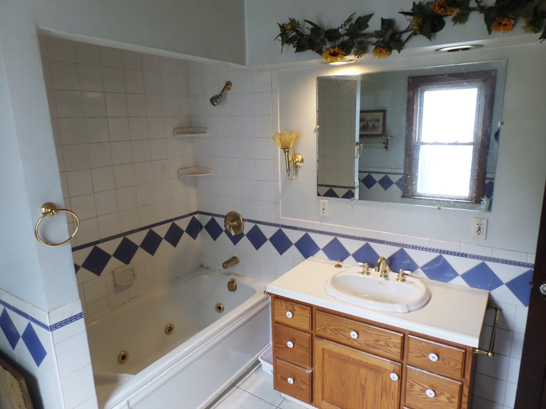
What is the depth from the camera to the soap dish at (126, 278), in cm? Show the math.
Edge pixels: (113, 277), (137, 277)
True span across the view ≈ 17.0 cm
Span in the image = 137 − 113 = 24 px
Focal length ≈ 360 px
Depth = focal length × true span / span in the image = 360 × 17.0 / 24 = 255.0 cm
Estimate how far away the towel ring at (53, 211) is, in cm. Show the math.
Edge pixels: (35, 224), (79, 224)
True span across the view ≈ 16.1 cm
Span in the image = 79 − 35 = 44 px
Depth = focal length × true span / span in the image = 360 × 16.1 / 44 = 131.7 cm
